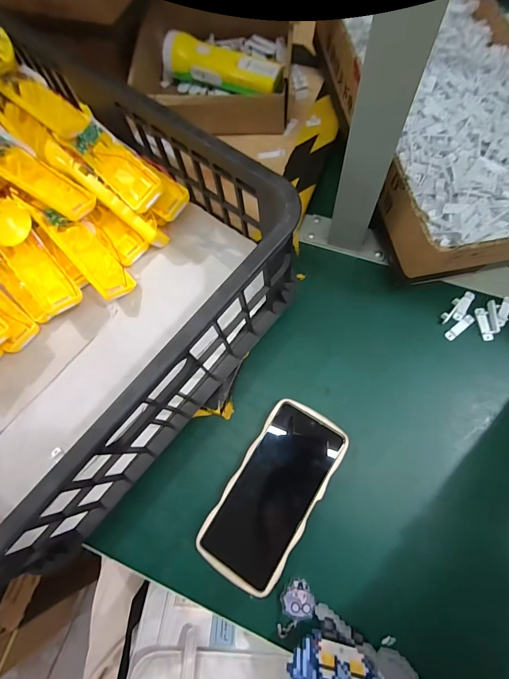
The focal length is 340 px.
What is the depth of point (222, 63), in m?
0.446
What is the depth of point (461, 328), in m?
0.367
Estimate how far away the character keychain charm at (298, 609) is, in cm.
30.2
